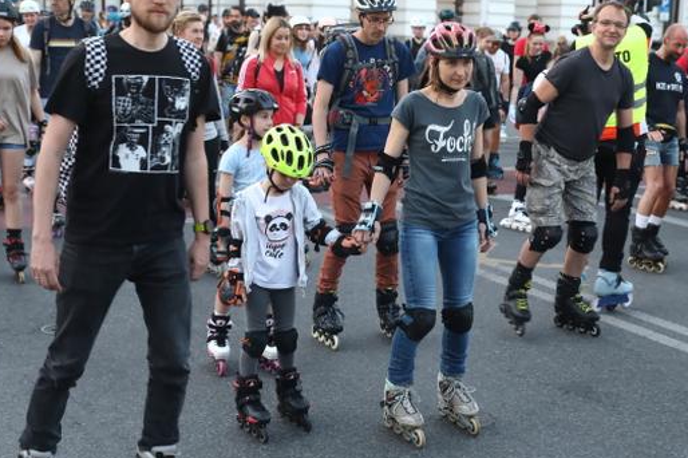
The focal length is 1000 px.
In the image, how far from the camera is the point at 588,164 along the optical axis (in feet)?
21.2

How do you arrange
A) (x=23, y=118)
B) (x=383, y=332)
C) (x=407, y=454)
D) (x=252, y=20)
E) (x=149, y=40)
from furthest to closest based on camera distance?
(x=252, y=20) → (x=23, y=118) → (x=383, y=332) → (x=407, y=454) → (x=149, y=40)

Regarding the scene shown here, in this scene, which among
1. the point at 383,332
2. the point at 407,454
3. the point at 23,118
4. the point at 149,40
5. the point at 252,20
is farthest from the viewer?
the point at 252,20

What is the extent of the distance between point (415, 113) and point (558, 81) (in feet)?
5.60

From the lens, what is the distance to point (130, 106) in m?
3.64

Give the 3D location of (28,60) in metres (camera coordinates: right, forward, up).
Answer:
(-2.45, 7.92, 1.30)

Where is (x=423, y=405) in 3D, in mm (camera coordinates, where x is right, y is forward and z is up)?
(427, 5350, -944)

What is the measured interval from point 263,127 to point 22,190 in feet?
22.6

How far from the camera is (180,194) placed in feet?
12.9

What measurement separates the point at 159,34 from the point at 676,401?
137 inches

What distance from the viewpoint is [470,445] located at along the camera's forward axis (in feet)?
15.8

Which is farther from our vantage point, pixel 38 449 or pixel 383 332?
pixel 383 332

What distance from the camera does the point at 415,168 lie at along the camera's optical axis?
16.3 ft

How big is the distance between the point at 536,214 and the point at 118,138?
138 inches

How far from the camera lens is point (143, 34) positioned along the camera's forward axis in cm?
362

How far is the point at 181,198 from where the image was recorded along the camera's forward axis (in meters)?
3.98

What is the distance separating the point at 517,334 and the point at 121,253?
3.58 metres

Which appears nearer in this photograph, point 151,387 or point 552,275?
point 151,387

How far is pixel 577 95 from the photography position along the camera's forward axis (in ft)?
20.4

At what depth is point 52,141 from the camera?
3590mm

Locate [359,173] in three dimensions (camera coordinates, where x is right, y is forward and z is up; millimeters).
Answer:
(99, 6419, 355)

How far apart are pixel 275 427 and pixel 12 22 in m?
4.19

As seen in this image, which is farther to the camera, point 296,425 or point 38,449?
point 296,425
